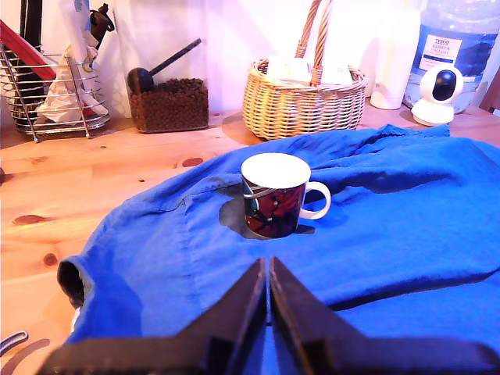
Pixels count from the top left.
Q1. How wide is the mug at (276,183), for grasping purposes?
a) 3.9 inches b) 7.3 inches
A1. a

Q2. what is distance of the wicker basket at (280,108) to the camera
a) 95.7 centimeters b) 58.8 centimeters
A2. b

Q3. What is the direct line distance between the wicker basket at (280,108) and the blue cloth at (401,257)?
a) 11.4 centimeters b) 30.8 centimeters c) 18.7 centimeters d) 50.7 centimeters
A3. b

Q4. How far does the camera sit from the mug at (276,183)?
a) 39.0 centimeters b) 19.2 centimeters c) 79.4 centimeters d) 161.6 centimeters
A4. a

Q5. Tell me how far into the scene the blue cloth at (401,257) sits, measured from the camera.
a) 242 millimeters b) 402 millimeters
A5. b

